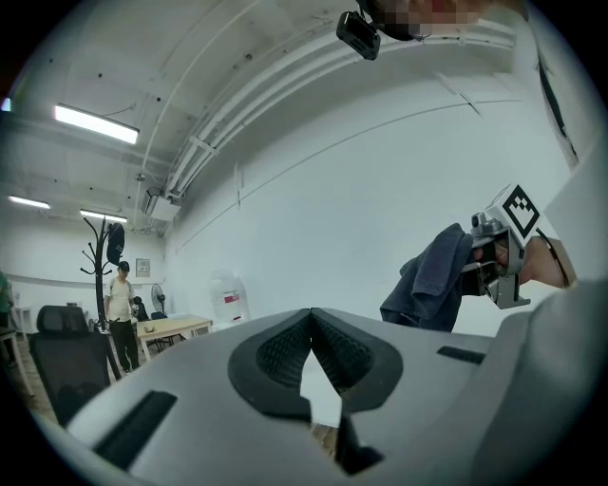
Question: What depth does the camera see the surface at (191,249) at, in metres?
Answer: 2.188 m.

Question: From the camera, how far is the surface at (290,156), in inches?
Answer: Somewhere near 50.5 in.

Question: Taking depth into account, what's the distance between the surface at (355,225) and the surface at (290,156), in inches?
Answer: Best guess: 37.5 in.

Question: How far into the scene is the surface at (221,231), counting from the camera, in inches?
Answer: The depth is 66.9 in.

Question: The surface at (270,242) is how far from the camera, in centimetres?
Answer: Maybe 127.5 cm.

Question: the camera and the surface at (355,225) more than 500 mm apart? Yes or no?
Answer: Yes

